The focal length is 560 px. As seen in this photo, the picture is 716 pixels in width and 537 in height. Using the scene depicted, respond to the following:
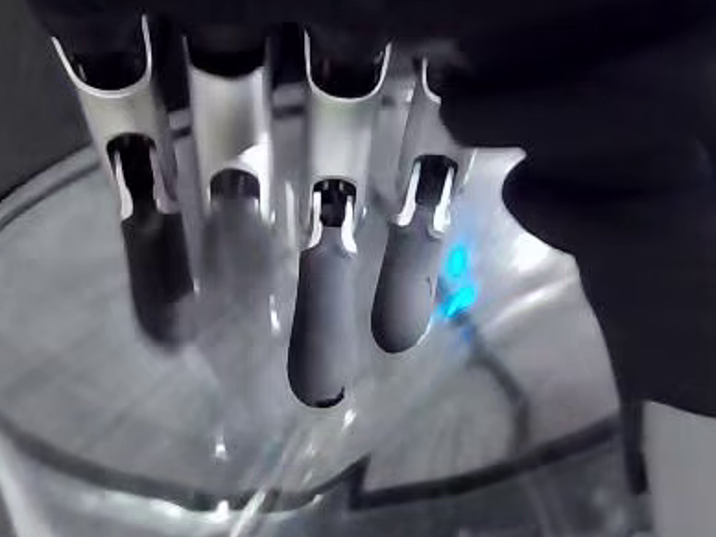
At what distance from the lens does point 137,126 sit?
0.125 meters

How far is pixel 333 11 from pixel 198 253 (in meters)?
0.116

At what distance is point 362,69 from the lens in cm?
11.3

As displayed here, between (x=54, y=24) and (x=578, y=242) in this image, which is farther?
(x=54, y=24)

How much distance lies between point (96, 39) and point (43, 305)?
12.3 cm

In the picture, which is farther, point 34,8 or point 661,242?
point 34,8

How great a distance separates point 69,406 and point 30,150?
103 mm

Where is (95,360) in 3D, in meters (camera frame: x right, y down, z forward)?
(-0.099, 0.035, 0.208)

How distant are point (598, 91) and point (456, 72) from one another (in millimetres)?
18

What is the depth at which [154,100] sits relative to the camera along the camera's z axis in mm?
122

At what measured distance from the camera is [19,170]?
0.175 meters

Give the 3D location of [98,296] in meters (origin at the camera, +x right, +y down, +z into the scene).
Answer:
(-0.091, 0.010, 0.194)

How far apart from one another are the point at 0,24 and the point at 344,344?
12.1 centimetres

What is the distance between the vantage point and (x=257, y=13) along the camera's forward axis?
0.262 ft

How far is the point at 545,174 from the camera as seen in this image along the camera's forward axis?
0.065 meters

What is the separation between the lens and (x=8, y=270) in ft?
0.612

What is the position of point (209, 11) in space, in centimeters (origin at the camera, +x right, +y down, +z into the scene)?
(-2.1, -3.7, 8.1)

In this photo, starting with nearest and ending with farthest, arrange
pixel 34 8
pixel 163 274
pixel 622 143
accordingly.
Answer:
pixel 622 143 → pixel 34 8 → pixel 163 274

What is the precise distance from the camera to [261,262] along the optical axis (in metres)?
0.181

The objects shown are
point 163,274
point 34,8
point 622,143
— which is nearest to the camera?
point 622,143

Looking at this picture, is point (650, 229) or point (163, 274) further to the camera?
point (163, 274)

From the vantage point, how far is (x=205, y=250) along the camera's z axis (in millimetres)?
173
